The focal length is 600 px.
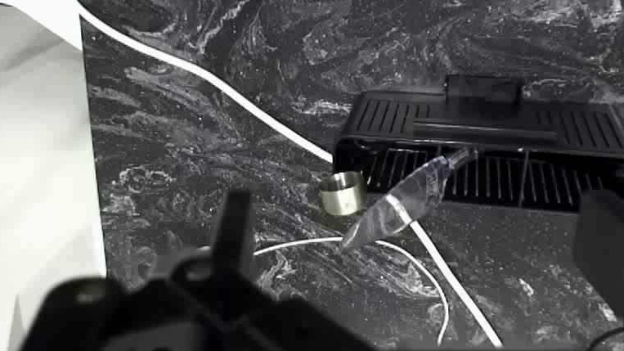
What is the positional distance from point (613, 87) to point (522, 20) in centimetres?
11.0

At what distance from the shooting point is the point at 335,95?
633 mm

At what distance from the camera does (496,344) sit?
2.426 feet

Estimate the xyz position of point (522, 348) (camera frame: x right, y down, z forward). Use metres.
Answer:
(0.253, 0.207, 0.737)

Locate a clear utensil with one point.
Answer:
[406, 205]

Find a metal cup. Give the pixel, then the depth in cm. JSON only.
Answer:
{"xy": [343, 193], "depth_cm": 49.8}

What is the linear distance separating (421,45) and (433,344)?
38.1 cm

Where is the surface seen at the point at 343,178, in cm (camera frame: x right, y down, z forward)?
(2.7, 0.2, 50.7)

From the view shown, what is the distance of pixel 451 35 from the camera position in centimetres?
58.3

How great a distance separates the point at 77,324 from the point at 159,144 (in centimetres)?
63.1

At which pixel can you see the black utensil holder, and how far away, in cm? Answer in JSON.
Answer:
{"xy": [491, 120], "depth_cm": 54.2}

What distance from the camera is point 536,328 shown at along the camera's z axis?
721 millimetres

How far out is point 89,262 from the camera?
0.73m

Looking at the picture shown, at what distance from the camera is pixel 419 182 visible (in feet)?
1.54

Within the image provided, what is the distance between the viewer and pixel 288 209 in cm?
71.2

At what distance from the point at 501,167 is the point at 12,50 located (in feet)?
3.08

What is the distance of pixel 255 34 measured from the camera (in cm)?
62.3

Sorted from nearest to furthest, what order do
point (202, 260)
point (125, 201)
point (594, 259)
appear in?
point (202, 260)
point (594, 259)
point (125, 201)

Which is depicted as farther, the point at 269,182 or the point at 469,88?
the point at 269,182

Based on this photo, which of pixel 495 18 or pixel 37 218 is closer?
pixel 495 18
